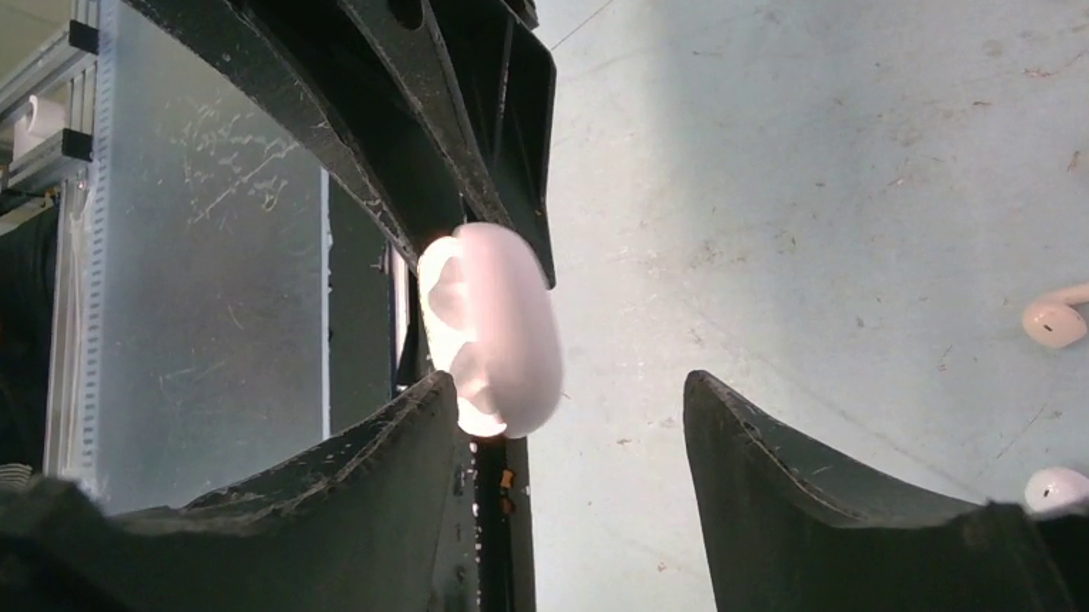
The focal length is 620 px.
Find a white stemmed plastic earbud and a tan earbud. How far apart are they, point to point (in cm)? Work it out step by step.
White stemmed plastic earbud: at (1056, 487), depth ~ 20.5 cm
Tan earbud: at (1054, 323), depth ~ 20.3 cm
Gap in the image plane ~ 5.6 cm
Depth gap = 20.5 - 20.3 = 0.2 cm
Distance = sqrt(gap in the image plane**2 + depth gap**2) = sqrt(5.6**2 + 0.2**2) = 5.6 cm
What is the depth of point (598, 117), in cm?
32.0
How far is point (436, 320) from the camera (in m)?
0.160
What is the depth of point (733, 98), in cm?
28.2
